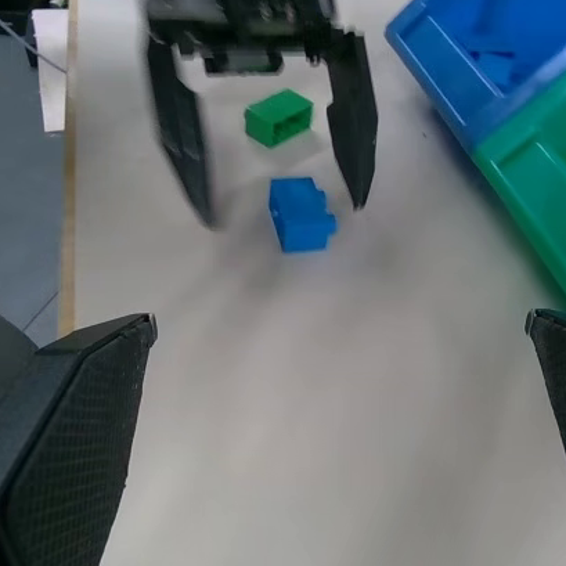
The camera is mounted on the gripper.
### teleop here, will the green block at (281, 115) fit between the pads at 6 centimetres open? Yes or no?
yes

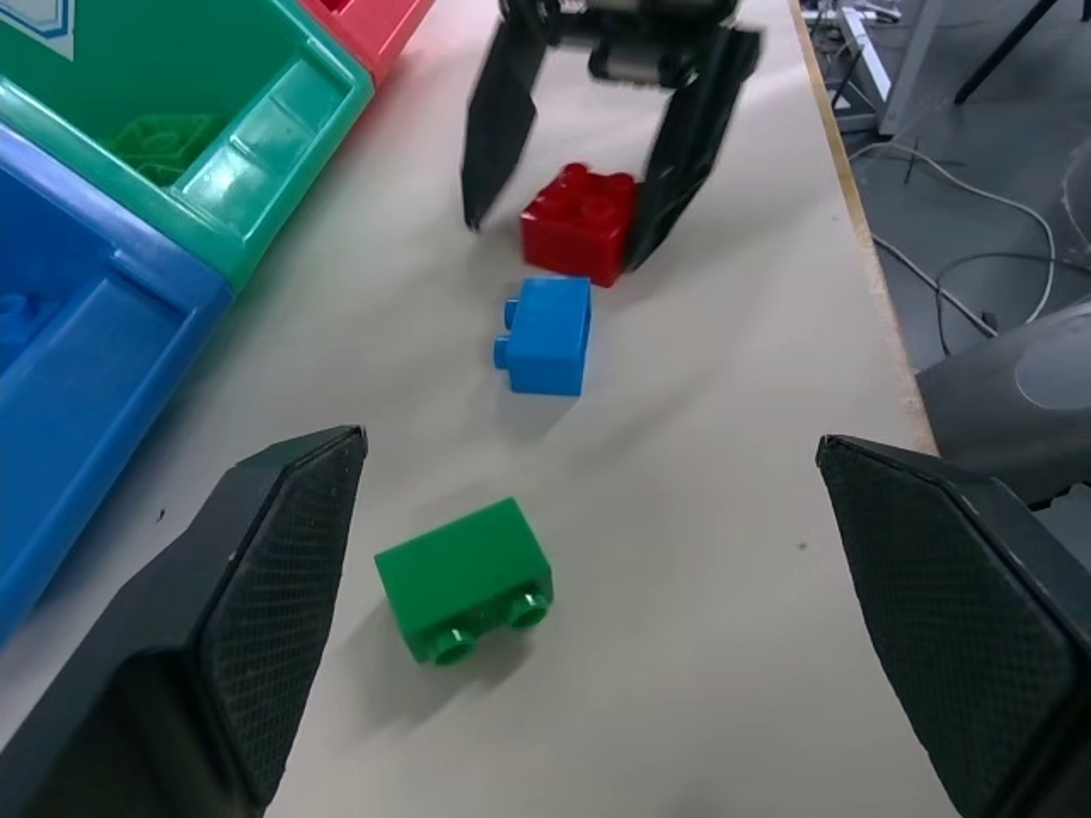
### teleop here, will the small green studded plastic brick at (462, 580) fit between the pads at 1.3 centimetres open? Yes or no?
no

